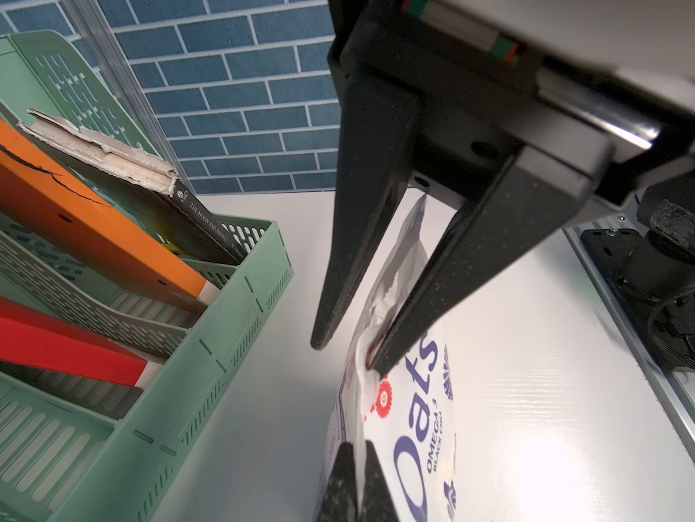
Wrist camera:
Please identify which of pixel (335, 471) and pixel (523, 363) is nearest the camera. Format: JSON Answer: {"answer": "pixel (335, 471)"}
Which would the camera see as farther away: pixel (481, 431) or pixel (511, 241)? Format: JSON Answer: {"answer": "pixel (481, 431)"}
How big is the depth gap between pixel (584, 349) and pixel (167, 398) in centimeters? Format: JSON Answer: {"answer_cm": 6.2}
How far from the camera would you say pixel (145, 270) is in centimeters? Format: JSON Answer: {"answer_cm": 24.9}
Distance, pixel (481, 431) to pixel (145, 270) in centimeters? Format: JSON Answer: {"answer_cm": 32.6}
